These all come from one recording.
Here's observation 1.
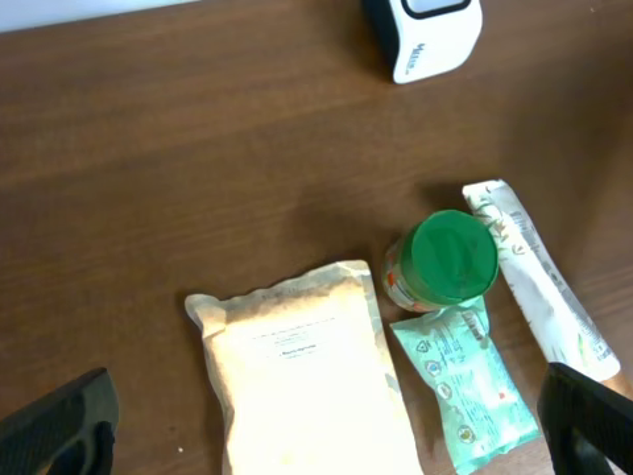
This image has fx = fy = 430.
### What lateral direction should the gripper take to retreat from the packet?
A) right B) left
A

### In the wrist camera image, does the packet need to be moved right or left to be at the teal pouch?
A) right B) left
A

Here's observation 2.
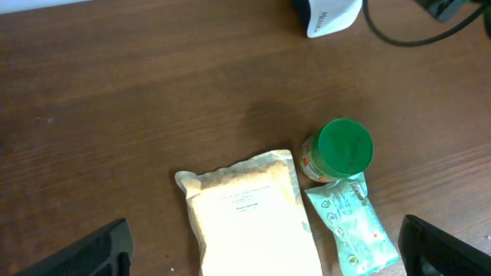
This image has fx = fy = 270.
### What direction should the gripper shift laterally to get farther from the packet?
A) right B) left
A

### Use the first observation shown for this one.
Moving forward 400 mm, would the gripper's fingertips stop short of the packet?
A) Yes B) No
B

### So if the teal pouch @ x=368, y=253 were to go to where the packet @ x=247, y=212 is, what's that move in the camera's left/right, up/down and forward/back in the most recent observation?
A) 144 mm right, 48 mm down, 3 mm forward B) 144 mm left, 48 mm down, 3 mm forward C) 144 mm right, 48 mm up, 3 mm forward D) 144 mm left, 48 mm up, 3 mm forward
D

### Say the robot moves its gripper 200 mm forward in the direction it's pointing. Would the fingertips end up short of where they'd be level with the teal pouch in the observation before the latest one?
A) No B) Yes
A

